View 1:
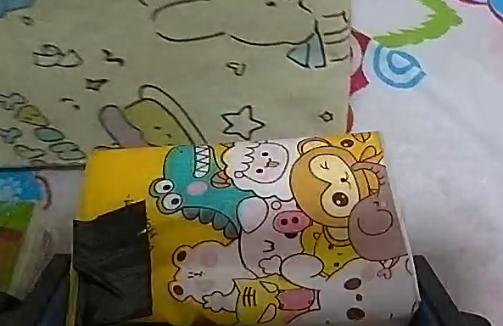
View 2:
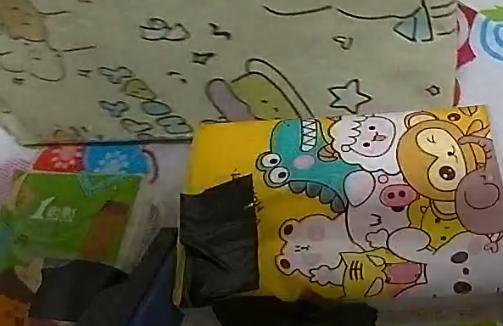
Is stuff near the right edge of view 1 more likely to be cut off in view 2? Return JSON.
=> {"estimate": "yes"}
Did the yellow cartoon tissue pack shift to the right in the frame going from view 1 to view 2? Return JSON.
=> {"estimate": "yes"}
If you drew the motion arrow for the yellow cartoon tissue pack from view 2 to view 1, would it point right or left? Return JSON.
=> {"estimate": "left"}
